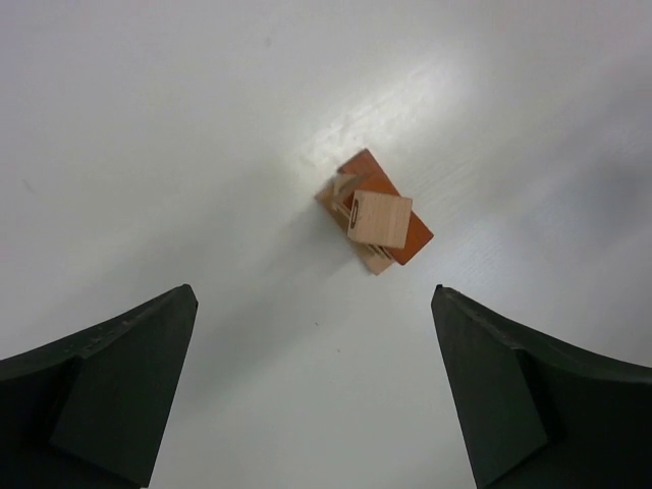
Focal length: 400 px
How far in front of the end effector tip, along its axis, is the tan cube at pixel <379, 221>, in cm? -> 7 cm.
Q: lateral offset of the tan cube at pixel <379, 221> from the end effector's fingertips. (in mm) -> Right 36 mm.
